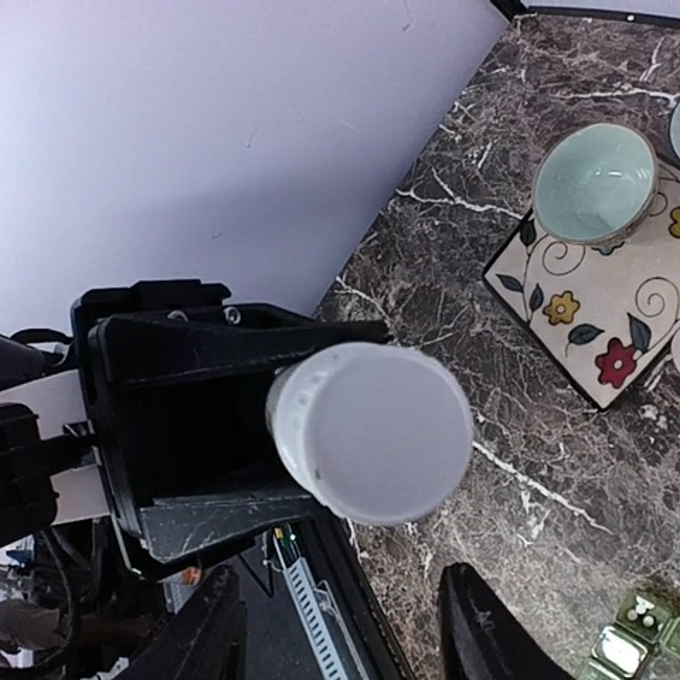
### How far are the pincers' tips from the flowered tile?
37.0 centimetres

